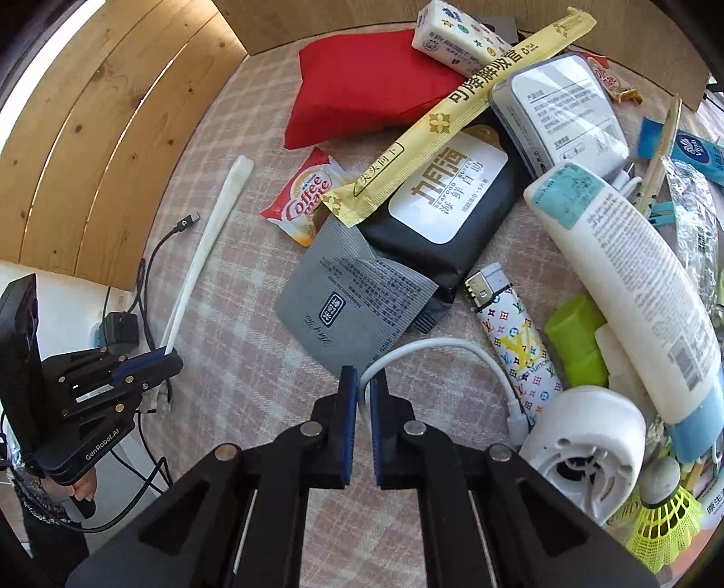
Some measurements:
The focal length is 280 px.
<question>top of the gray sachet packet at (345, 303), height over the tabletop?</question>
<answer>0.9 in</answer>
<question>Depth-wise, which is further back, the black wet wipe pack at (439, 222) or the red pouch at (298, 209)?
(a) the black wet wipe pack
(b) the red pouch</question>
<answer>b</answer>
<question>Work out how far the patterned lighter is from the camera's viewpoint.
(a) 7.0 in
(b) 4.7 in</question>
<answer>b</answer>
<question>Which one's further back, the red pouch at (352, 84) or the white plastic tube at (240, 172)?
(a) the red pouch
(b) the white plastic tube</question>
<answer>b</answer>
